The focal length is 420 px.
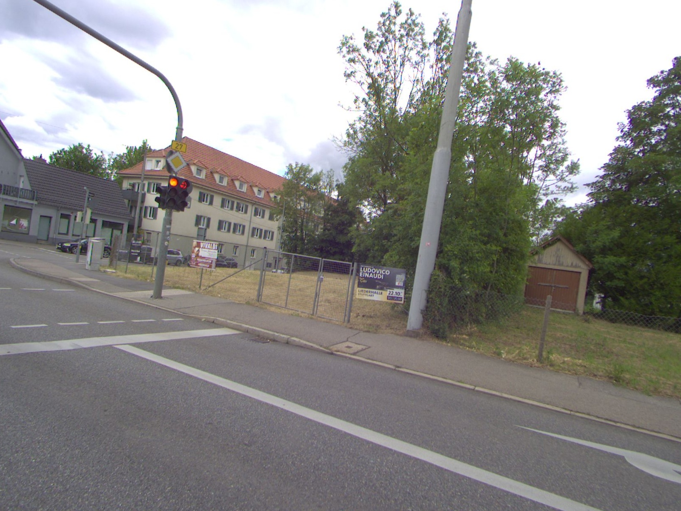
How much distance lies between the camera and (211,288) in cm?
1357

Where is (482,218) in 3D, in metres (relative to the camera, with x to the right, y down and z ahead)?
(4.00, -1.01, 12.07)

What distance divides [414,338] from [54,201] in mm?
39733

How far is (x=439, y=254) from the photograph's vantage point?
10993 millimetres

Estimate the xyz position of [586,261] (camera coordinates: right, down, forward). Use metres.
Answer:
(12.27, 0.31, 21.36)

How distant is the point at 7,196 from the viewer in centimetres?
3371

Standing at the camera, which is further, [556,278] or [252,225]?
[252,225]

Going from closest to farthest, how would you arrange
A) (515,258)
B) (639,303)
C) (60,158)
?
1. (515,258)
2. (639,303)
3. (60,158)

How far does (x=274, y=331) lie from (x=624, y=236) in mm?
19667

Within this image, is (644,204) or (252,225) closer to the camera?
(644,204)

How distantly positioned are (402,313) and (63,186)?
39.6m

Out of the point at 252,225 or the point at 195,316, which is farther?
the point at 252,225

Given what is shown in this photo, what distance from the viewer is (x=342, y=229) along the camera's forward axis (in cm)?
4716

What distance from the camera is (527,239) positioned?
13395 mm

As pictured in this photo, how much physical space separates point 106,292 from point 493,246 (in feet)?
35.7

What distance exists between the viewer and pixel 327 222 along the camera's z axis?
151 ft

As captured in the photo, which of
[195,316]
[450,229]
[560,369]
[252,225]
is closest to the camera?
[560,369]

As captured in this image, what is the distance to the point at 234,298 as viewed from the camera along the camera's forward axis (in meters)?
12.8

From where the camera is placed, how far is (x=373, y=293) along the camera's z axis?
1063 cm

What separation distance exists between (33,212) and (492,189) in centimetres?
3883

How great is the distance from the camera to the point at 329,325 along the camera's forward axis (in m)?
9.90

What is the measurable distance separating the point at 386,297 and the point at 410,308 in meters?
1.16

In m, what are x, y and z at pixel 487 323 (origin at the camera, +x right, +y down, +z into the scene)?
(4.35, 1.94, 12.54)
